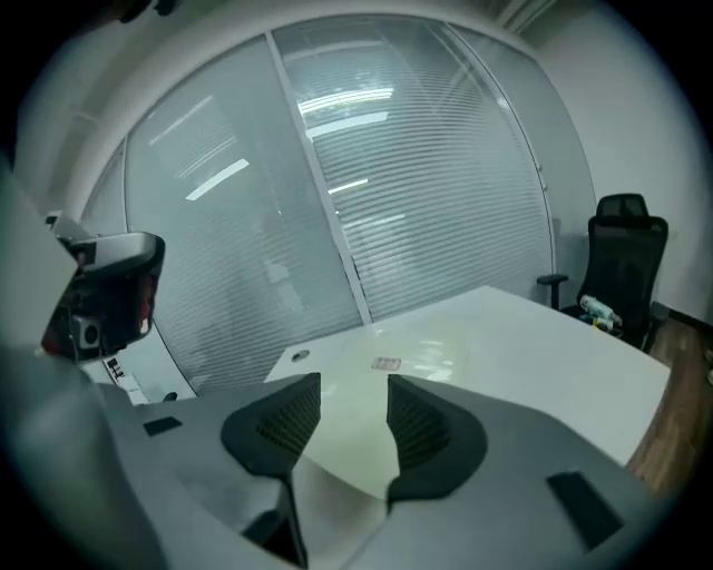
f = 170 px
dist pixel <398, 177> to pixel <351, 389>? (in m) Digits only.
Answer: 0.618
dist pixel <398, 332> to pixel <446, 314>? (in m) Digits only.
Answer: 0.154
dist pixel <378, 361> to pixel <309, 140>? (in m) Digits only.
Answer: 0.691
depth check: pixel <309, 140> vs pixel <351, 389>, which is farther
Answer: pixel <309, 140>
